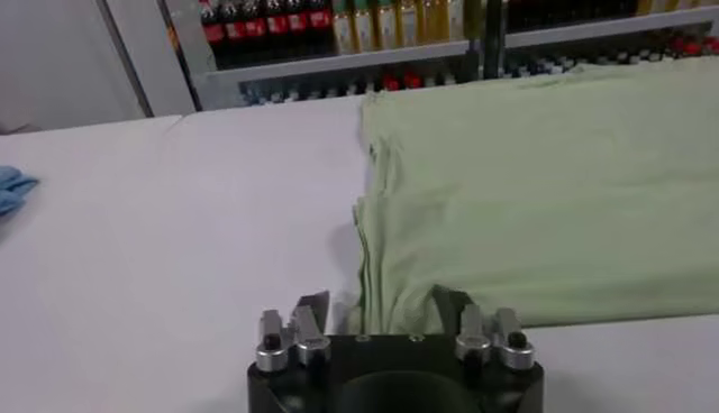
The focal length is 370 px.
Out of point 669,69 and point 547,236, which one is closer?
point 547,236

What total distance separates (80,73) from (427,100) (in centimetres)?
218.0

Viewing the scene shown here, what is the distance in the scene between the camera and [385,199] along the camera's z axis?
0.34 metres

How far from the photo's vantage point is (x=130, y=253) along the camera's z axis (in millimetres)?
327

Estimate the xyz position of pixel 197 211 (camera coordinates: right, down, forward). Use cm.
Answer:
(-16.4, -0.1, 37.3)

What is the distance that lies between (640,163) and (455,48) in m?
0.99

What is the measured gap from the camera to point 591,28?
1162 mm

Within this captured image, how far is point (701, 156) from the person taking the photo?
1.171 ft

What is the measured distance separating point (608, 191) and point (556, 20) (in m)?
1.14

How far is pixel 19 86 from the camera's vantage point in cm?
197.3

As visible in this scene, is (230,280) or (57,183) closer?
(230,280)

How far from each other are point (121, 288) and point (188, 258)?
0.05 m

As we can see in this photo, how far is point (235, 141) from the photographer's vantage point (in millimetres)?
497

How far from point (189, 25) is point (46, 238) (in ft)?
3.63

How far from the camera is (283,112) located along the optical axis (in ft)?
1.88

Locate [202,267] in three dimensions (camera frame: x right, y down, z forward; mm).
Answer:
(-129, 45, 305)

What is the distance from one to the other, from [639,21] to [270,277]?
4.716 ft

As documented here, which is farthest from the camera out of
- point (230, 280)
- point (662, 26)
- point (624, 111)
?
point (662, 26)

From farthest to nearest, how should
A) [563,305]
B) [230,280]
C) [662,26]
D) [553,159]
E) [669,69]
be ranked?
[662,26] > [669,69] > [553,159] > [230,280] > [563,305]

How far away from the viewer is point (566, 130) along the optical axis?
1.398 ft

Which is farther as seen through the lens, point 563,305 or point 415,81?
point 415,81

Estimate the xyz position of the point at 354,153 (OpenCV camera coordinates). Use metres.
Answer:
(-0.006, -0.071, 0.444)

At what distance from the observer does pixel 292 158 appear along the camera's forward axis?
446 mm
